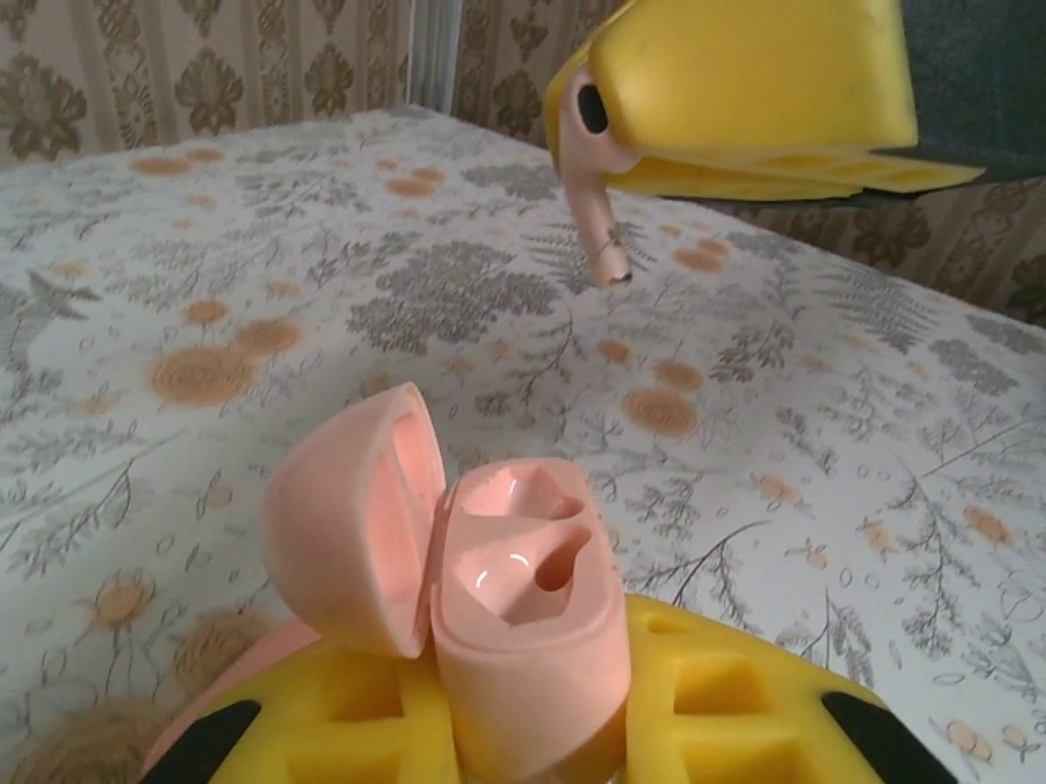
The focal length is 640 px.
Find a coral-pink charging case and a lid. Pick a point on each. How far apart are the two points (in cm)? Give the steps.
Coral-pink charging case: pixel (496, 564), depth ≈ 7.5 cm
Lid: pixel (353, 494), depth ≈ 5.9 cm
Gap in the image plane ≈ 1.6 cm
Depth gap = 7.5 - 5.9 = 1.6 cm
Distance = √(gap in the image plane² + depth gap²) = √(1.6² + 1.6²) = 2.3 cm
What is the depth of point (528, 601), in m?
0.073
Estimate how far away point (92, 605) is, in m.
0.193
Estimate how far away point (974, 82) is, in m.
0.079
